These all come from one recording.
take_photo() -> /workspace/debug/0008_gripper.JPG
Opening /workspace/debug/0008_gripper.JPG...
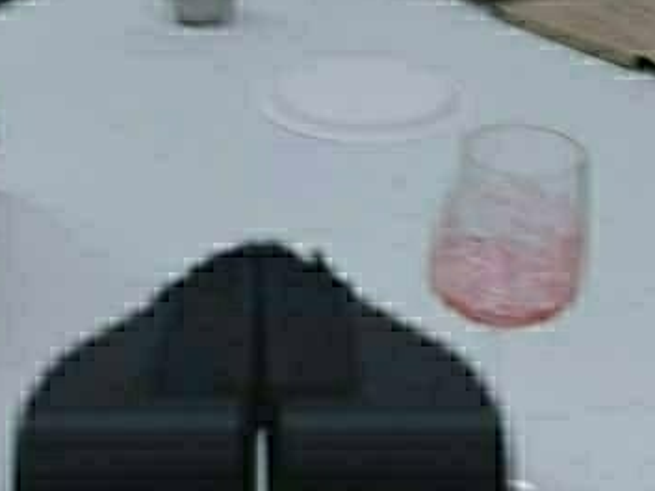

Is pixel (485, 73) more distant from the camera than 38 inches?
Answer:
Yep.
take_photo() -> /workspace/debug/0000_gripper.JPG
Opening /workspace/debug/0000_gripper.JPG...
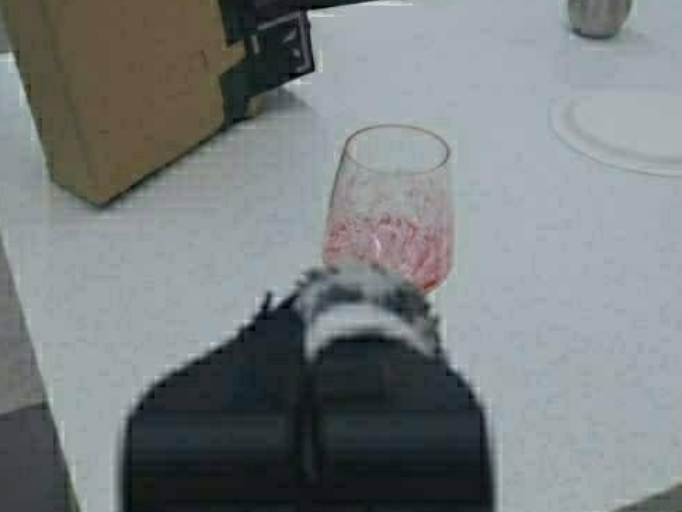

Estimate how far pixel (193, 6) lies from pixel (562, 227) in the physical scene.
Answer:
Approx. 16.5 inches.
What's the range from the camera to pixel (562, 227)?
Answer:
Approx. 33.5 inches.
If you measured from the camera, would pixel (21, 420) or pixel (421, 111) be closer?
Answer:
Pixel (421, 111).
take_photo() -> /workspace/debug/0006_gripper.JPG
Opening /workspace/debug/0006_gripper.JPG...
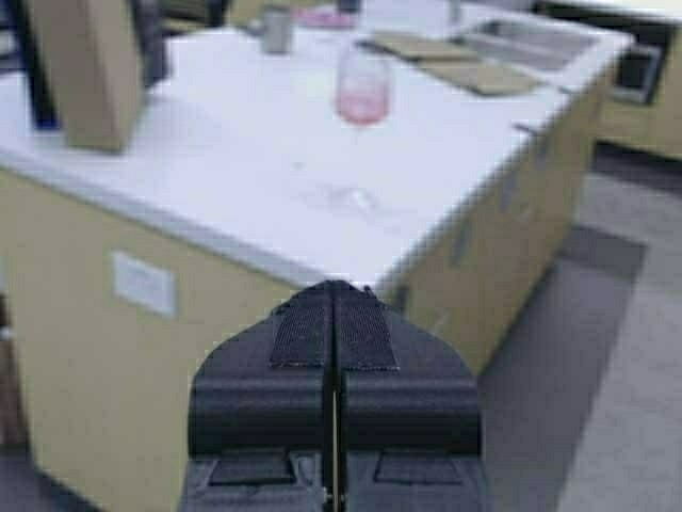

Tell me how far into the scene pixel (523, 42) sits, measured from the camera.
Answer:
Approx. 100.2 inches.
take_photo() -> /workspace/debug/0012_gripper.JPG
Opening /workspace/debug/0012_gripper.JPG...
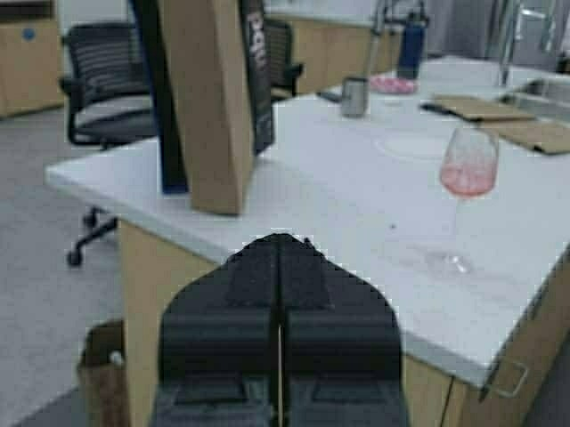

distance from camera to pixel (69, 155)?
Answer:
Approx. 148.9 inches.
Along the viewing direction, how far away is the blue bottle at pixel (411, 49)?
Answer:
Approx. 85.4 inches.
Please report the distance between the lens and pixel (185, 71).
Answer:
Approx. 37.4 inches.
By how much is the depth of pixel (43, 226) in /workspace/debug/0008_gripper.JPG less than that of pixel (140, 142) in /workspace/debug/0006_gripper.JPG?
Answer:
7.4 inches.
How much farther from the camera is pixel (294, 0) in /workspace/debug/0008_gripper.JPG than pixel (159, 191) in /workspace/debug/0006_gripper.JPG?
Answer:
19.0 inches.
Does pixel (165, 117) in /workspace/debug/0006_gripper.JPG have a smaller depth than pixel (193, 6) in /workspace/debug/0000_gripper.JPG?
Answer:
Nope.
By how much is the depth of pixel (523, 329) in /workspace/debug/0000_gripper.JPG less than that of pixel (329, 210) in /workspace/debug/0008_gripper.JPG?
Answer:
11.7 inches.
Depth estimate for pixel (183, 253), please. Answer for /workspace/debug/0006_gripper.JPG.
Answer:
Approx. 40.2 inches.
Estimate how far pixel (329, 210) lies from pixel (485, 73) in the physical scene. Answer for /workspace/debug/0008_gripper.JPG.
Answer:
Approx. 14.1 inches.
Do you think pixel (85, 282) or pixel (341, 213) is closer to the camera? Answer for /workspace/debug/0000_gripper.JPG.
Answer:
Pixel (341, 213).
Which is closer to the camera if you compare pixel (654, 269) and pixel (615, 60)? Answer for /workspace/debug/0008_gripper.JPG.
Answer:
Pixel (654, 269).
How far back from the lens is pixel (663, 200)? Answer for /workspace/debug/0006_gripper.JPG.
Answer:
Approx. 138.6 inches.
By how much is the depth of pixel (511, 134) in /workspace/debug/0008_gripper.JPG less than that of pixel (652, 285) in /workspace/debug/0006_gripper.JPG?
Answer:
82.5 inches.
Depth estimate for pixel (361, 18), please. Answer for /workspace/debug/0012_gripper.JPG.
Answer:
Approx. 182.3 inches.
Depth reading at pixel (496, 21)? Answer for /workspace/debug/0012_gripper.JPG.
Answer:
Approx. 144.3 inches.
